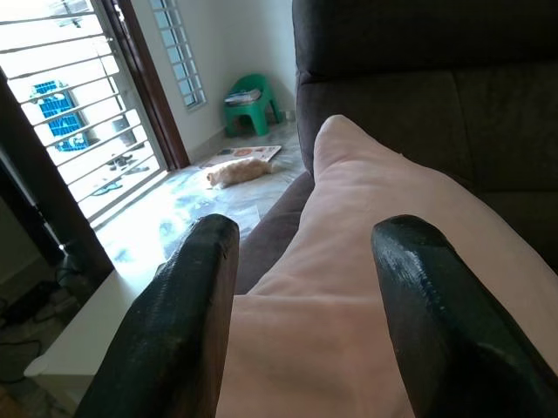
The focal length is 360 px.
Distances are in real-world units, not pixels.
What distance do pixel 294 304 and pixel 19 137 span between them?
94.4cm

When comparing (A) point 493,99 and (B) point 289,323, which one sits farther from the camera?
(A) point 493,99

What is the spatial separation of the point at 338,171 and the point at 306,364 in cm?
23.8

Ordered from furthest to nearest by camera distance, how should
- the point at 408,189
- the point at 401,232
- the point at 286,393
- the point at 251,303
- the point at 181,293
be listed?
the point at 408,189, the point at 251,303, the point at 286,393, the point at 401,232, the point at 181,293

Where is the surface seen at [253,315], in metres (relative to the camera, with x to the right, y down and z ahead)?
(-0.016, 0.060, 0.195)

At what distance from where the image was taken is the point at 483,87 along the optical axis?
0.559 metres

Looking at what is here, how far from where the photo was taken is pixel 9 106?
831mm

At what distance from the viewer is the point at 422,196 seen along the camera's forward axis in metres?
0.309

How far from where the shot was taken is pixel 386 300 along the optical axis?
0.094m

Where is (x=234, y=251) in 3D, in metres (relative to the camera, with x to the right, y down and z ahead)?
(-0.014, 0.012, 0.100)

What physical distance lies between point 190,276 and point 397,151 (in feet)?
1.912

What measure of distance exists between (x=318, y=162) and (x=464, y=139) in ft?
0.953

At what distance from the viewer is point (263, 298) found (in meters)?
0.211

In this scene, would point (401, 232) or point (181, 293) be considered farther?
point (401, 232)

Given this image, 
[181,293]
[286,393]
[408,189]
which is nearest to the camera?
[181,293]

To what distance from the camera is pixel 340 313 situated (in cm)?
19.3

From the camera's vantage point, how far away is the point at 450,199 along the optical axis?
12.97 inches

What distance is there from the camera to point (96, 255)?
0.974 m

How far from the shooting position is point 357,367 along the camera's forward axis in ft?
0.570

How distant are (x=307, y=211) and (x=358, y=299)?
132mm

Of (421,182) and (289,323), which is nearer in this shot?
(289,323)

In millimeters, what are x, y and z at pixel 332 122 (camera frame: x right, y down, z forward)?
(64, -110, 459)
